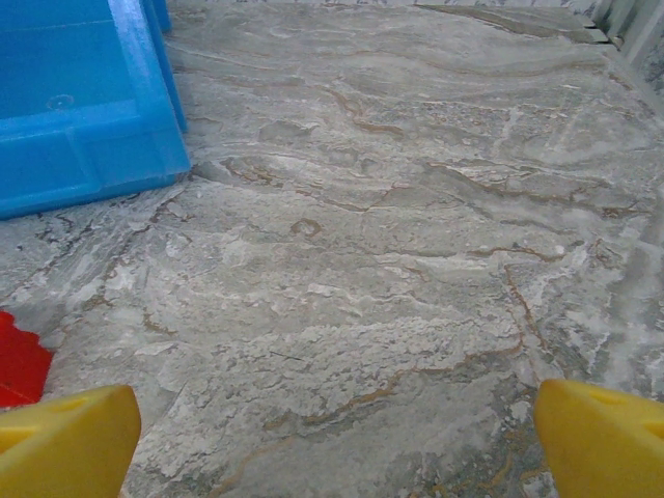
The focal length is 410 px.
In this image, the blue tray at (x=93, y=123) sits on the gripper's left.
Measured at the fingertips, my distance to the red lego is 12.5 centimetres.
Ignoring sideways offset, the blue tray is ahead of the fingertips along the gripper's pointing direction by 9.6 centimetres.
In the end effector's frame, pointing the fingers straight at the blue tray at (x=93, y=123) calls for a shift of 9.6 centimetres to the left and 4.9 centimetres up.
